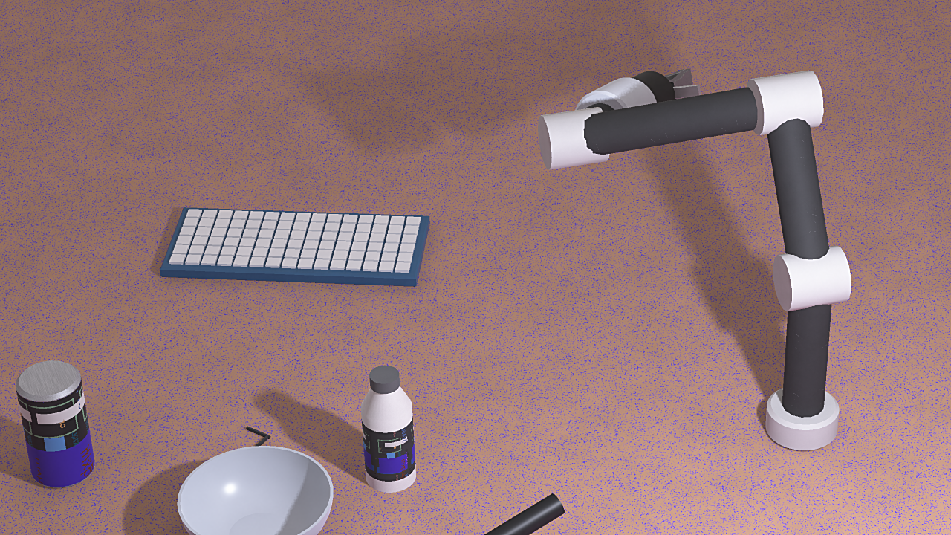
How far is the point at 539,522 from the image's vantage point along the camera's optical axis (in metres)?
2.09

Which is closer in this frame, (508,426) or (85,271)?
(508,426)

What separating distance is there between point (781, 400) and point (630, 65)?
0.77 meters

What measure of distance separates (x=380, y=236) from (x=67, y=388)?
0.52 m

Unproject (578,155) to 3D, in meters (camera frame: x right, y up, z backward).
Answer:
(0.106, 0.115, -2.342)

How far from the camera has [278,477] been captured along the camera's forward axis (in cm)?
232.1

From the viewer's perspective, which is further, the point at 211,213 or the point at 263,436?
the point at 211,213

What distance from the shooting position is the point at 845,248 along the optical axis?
2666 millimetres

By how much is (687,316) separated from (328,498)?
0.52m

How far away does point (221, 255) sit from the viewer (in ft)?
8.73

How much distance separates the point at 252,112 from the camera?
295.7cm

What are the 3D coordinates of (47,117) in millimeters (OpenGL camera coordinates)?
(-557, 196, -2963)

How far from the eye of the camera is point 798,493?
231.4 cm

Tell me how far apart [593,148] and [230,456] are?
19.13 inches

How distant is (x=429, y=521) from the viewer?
229.5cm

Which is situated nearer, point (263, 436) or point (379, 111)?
point (263, 436)

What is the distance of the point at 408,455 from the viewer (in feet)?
7.60
